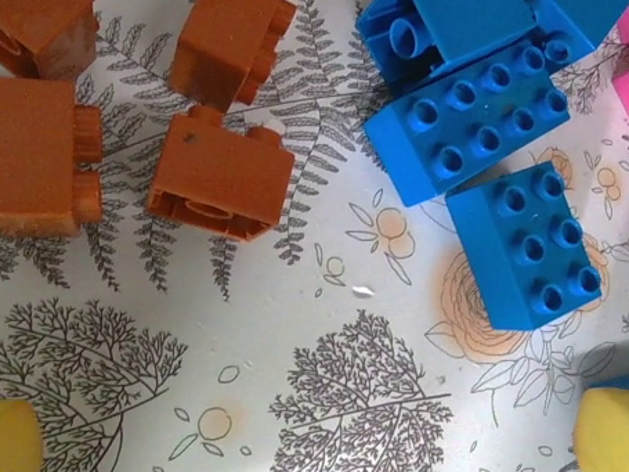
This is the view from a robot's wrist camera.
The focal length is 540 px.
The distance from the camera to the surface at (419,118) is 6.3 in.
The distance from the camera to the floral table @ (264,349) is 6.2 in.
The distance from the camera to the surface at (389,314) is 6.8 in.
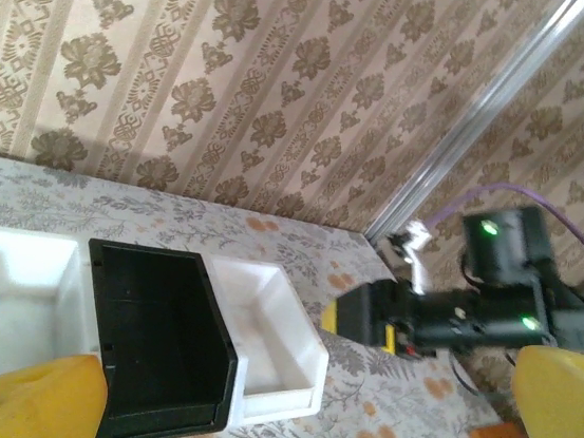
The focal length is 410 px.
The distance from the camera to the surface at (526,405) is 3.4 in.
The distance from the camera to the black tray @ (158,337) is 17.6 in.
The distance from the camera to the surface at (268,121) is 27.0 in.
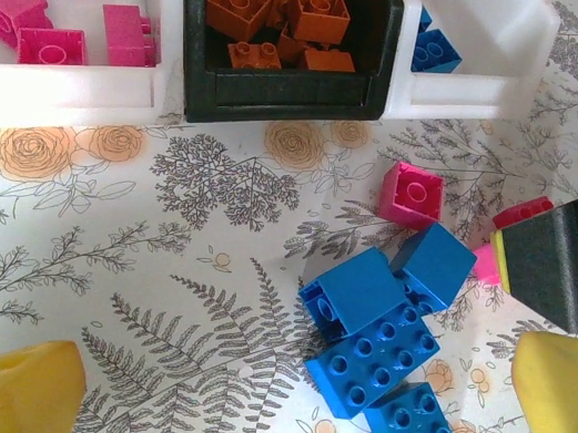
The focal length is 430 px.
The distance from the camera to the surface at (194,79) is 8.3 in.
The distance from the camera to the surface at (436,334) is 9.9 in.
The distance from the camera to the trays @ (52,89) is 7.7 in.
